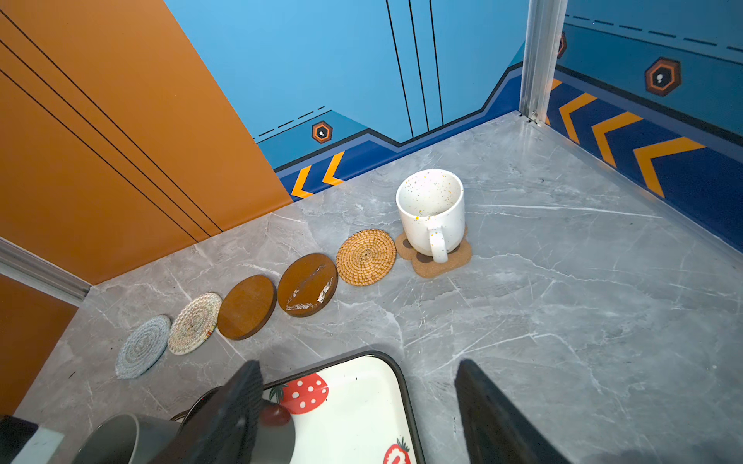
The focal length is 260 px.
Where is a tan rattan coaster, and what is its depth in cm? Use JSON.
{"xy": [367, 253], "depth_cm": 44.7}
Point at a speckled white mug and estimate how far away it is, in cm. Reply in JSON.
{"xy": [429, 197], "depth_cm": 41.0}
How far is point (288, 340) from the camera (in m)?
0.398
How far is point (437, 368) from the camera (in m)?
0.312
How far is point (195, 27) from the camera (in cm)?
41.1
